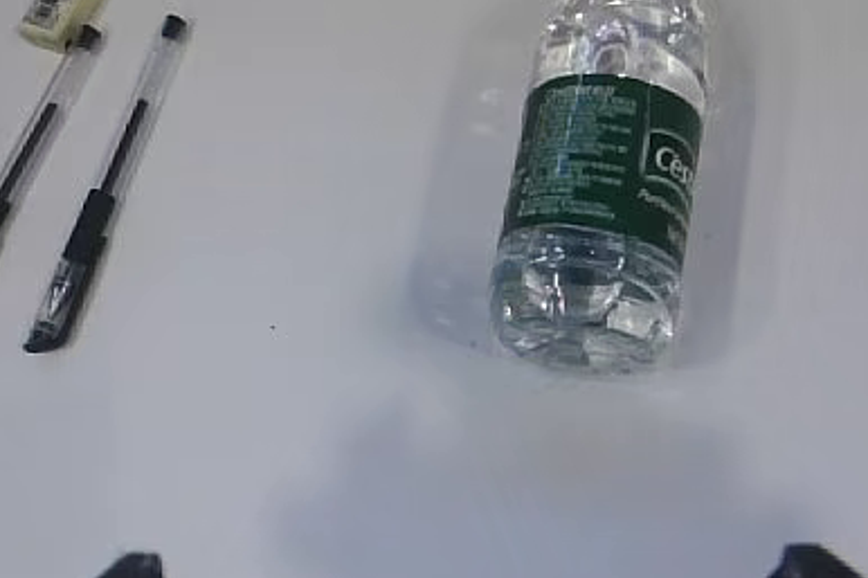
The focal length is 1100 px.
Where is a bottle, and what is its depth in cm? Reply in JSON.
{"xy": [599, 196], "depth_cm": 33.5}
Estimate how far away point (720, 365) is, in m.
0.37
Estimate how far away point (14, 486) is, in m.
0.41
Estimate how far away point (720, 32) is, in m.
0.41
